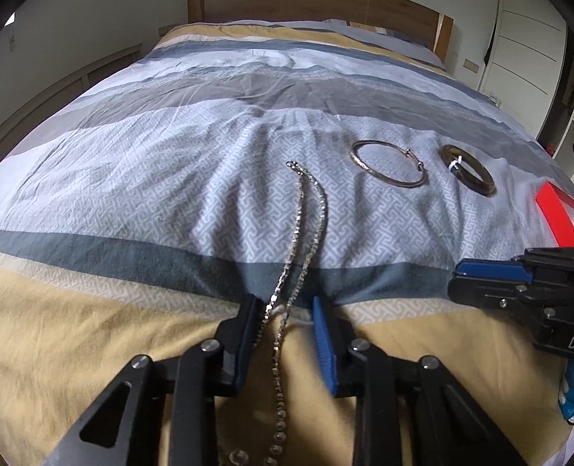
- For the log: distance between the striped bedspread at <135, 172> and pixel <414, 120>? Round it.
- The segment joining the striped bedspread at <135, 172> and pixel <414, 120> has a length of 31 cm.
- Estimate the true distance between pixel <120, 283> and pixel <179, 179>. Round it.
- Pixel <179, 179> lies at a distance from pixel <120, 283> of about 8 cm.
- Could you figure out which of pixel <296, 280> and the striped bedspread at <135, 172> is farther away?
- For pixel <296, 280> versus the striped bedspread at <135, 172>, the deeper object is the striped bedspread at <135, 172>.
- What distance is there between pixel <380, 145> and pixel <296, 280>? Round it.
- Pixel <380, 145> and pixel <296, 280> are 16 cm apart.
